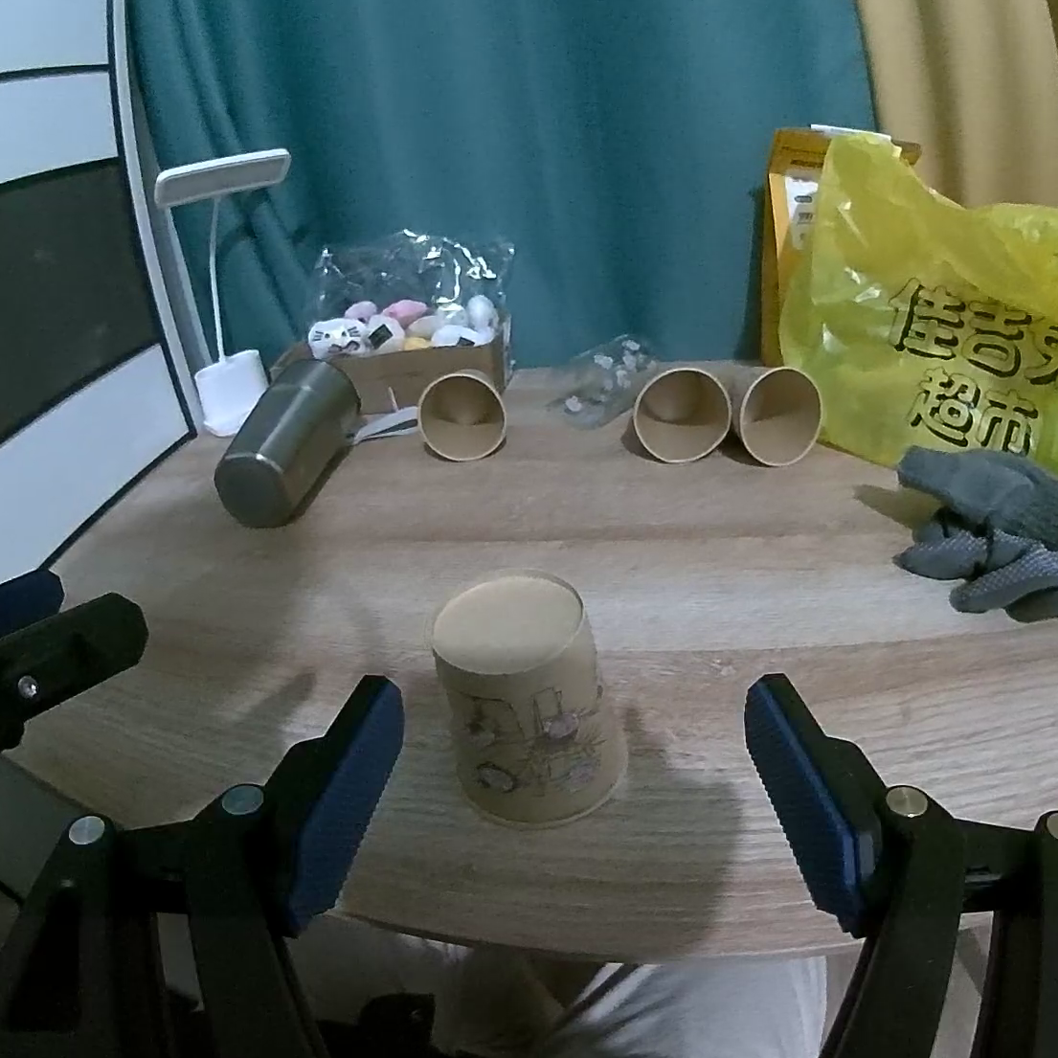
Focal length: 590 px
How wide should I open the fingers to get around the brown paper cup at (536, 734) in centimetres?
5.0

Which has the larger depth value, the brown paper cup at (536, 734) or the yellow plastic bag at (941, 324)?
yellow plastic bag

